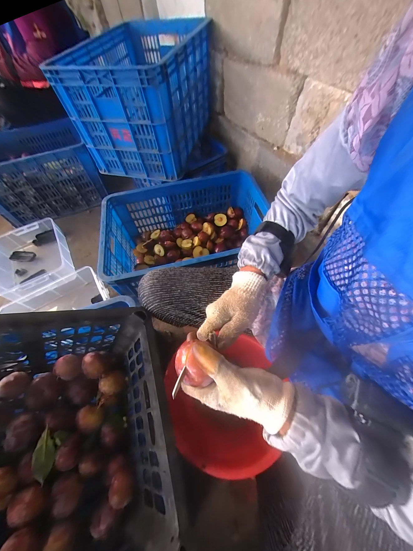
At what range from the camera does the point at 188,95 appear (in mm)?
663

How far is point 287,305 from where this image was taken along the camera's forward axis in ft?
1.226

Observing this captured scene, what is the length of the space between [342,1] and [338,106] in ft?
0.581

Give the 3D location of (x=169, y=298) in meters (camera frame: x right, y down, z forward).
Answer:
(-0.070, 0.044, 0.362)

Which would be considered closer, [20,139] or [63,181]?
[63,181]

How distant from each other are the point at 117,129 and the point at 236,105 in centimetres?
51.8

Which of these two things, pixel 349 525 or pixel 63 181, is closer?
pixel 349 525

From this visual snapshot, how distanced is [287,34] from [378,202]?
684 mm

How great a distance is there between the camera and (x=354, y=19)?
0.416 metres

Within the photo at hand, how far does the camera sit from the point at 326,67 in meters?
0.491

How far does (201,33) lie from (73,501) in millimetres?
1247

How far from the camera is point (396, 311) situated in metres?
0.147

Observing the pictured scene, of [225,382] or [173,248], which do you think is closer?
[225,382]

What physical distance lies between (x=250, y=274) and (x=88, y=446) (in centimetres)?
46.5

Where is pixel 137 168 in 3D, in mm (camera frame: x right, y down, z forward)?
(-257, -401, 733)

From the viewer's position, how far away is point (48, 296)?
0.815m

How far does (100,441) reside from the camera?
1.306 feet

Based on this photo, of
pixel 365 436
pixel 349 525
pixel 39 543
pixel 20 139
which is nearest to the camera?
pixel 365 436

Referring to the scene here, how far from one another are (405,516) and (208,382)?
18.4 centimetres

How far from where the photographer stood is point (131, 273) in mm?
515

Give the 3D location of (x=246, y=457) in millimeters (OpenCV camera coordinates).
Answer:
(81, 369, 391)

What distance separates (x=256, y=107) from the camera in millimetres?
708

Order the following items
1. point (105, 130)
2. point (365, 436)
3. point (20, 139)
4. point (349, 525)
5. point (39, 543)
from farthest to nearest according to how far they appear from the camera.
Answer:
point (20, 139)
point (105, 130)
point (39, 543)
point (349, 525)
point (365, 436)
